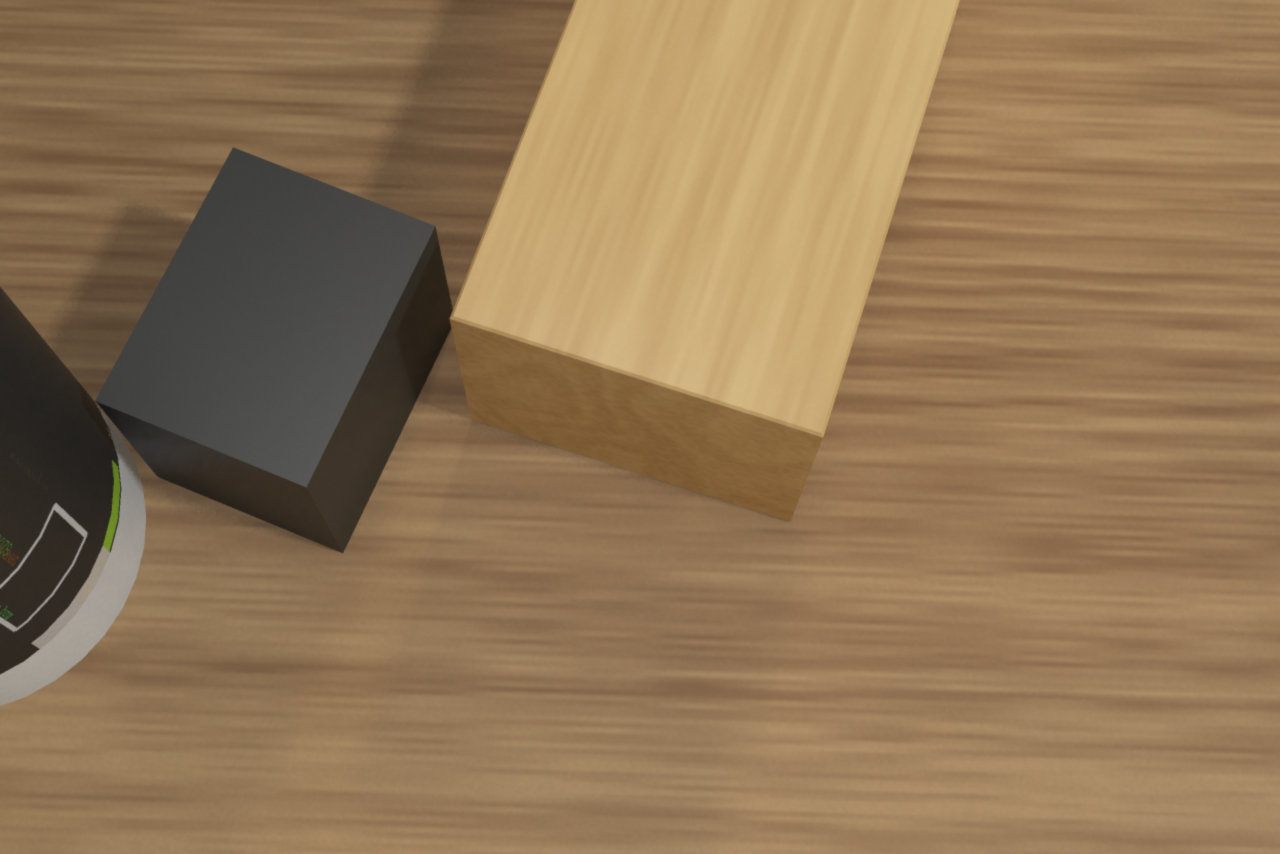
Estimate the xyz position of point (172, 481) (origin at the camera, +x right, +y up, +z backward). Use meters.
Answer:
(-0.071, -0.008, -0.268)

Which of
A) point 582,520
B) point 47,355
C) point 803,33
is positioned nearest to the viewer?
point 47,355

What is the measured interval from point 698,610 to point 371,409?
58 mm

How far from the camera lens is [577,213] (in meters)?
0.239

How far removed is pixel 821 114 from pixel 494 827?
0.112 m

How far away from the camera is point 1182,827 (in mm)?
256

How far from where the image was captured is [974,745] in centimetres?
26.0

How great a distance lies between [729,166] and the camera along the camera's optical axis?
0.242 meters

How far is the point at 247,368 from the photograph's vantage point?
23.8cm

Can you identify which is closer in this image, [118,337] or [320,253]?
[320,253]

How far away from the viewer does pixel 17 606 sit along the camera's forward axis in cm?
23.0

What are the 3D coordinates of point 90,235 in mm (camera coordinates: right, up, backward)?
(-88, 31, -282)

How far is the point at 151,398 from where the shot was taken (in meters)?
0.237

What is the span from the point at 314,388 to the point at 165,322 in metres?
0.023

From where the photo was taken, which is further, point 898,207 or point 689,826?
point 898,207

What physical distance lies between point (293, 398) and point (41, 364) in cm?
3.3

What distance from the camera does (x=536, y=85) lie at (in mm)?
293
